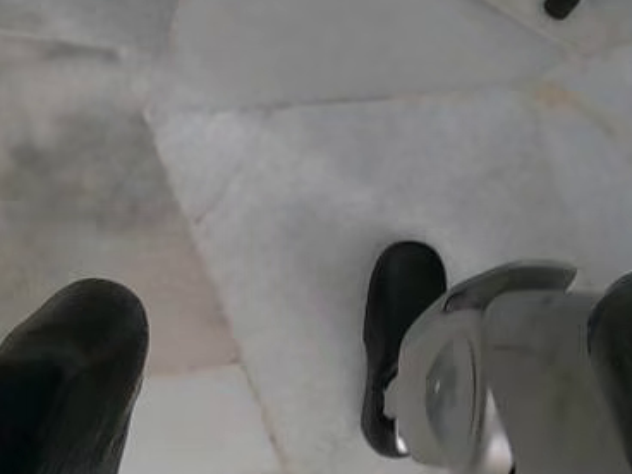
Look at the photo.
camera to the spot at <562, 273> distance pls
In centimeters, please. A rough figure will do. 27 centimeters
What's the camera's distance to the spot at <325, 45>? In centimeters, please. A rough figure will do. 57 centimeters
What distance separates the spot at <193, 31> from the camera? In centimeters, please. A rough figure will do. 56 centimeters
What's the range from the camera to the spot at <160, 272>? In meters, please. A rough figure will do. 0.57 meters
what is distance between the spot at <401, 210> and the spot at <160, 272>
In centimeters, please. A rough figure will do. 21 centimeters
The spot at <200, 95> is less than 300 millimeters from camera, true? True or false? false
